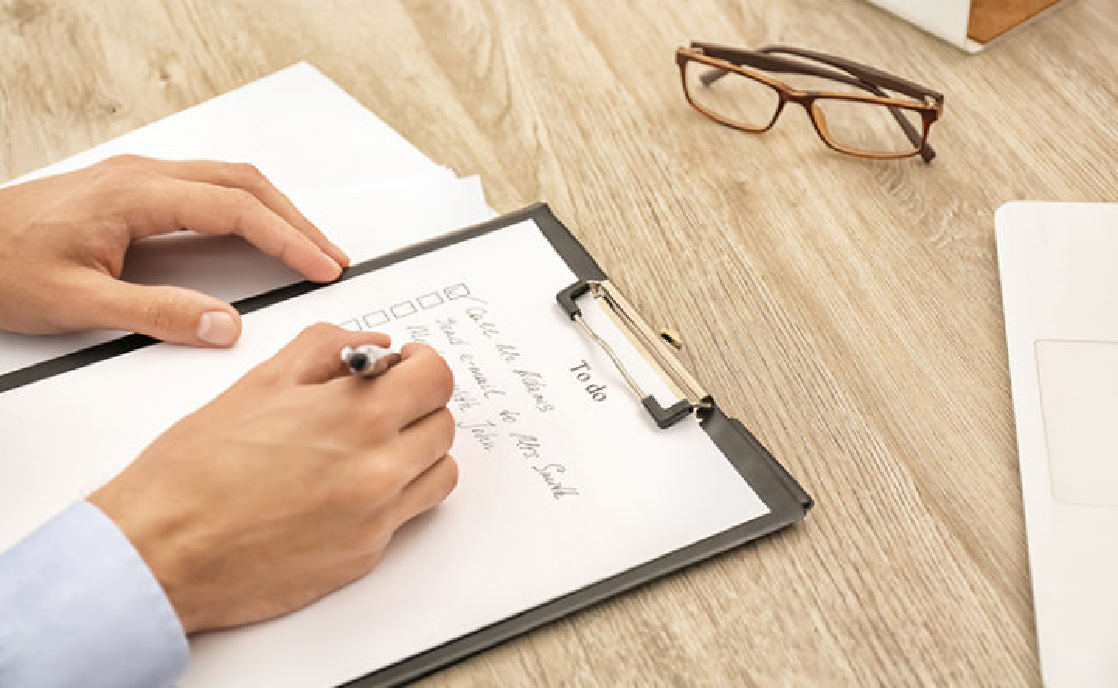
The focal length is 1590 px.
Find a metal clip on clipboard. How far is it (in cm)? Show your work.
Pixel: (646, 347)
Endpoints: (576, 281), (701, 418)
Size in the image = sqrt((701 - 576)**2 + (418 - 281)**2) = 185 px
True size ~ 8.7 cm
Depth = focal length * true size / size in the image = 1590 * 8.7 / 185 = 74.8 cm
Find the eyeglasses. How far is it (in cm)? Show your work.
Pixel: (825, 107)
Endpoints: (679, 67), (930, 126)
Size in the image = sqrt((930 - 679)**2 + (126 - 67)**2) = 258 px
True size ~ 14.6 cm
Depth = focal length * true size / size in the image = 1590 * 14.6 / 258 = 90.0 cm
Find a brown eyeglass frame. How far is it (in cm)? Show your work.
Pixel: (809, 97)
Endpoints: (676, 56), (937, 118)
Size in the image = sqrt((937 - 676)**2 + (118 - 56)**2) = 268 px
True size ~ 15.1 cm
Depth = focal length * true size / size in the image = 1590 * 15.1 / 268 = 89.6 cm
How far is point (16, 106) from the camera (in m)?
0.943
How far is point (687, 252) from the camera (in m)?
0.819
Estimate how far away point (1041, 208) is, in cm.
80.7
